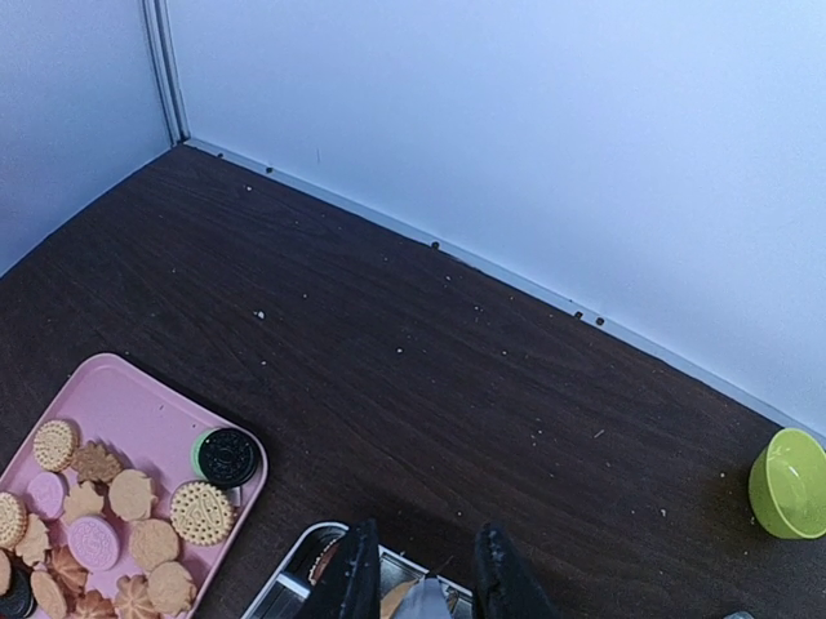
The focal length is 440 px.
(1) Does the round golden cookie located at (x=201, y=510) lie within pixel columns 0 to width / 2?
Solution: yes
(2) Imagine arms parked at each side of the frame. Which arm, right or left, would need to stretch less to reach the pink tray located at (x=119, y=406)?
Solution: left
